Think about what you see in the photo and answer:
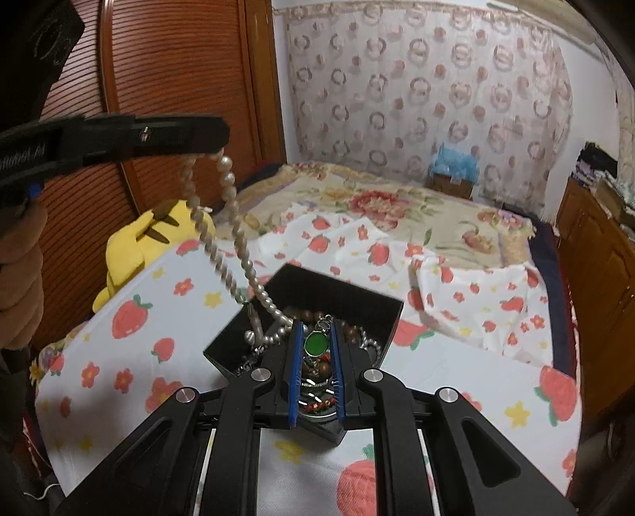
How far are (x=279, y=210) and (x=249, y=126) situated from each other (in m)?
0.54

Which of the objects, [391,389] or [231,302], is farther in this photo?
[231,302]

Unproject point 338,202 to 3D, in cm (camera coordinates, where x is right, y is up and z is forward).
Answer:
(10.0, 29.8, 108.1)

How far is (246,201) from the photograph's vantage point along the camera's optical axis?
39.33 inches

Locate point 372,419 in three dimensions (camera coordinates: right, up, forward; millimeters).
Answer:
(18, -48, 66)

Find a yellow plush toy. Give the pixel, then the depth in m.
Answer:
[146,238], 0.577 m

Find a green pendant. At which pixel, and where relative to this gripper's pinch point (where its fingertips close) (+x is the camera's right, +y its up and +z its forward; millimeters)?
[316, 345], offset (-1, -4, -5)

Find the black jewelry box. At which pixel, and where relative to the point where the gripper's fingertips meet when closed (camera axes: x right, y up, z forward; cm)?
(337,285), offset (1.9, 1.9, 10.2)

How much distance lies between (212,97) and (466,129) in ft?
5.45

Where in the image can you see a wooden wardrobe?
[166,71]

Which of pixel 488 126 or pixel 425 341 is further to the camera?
pixel 488 126

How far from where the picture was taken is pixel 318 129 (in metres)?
1.92

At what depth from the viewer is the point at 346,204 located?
41.82 inches

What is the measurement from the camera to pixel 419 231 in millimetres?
879

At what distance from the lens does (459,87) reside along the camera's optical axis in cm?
114.7

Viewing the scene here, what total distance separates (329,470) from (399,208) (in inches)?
40.09

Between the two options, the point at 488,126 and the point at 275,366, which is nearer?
the point at 275,366

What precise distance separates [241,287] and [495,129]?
1930 millimetres

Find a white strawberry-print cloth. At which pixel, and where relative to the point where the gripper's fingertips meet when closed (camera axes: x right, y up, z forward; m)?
[457,377], offset (0.138, -0.071, 0.065)

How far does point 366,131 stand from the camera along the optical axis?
1.73m

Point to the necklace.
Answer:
(241, 243)

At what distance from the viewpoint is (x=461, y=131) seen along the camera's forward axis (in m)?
1.36

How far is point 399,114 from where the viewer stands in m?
1.51
